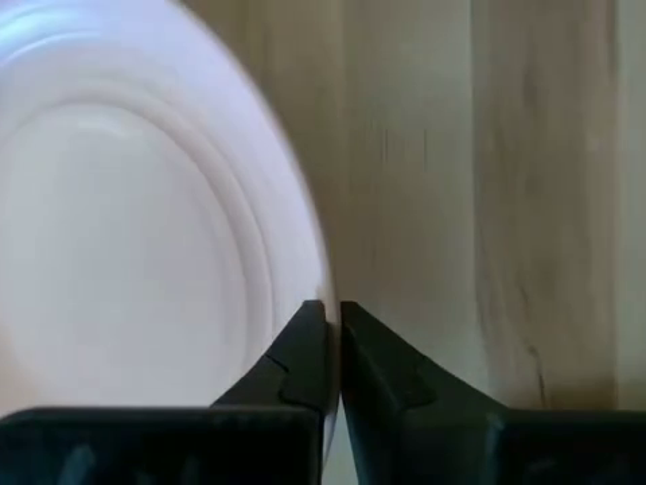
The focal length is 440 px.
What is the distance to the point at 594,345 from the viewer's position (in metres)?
0.152

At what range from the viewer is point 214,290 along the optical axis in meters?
0.134

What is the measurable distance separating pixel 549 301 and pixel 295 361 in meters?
0.116

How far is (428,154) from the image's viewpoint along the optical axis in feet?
0.519

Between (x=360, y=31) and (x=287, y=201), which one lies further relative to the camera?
(x=360, y=31)

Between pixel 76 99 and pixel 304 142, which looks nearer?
pixel 76 99

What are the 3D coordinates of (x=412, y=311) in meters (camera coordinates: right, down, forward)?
(0.032, 0.025, 0.161)

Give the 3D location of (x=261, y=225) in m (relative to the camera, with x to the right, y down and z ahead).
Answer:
(-0.017, -0.005, 0.123)

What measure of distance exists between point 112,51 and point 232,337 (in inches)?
3.70

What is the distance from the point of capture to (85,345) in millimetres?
150

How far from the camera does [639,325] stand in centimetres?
14.9

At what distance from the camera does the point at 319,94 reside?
0.538 feet

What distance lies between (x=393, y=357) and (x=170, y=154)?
0.095 metres

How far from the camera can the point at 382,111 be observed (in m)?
0.160

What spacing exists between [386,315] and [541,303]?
0.053m

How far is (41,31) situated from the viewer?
0.131m

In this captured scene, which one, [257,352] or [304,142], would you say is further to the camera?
[304,142]
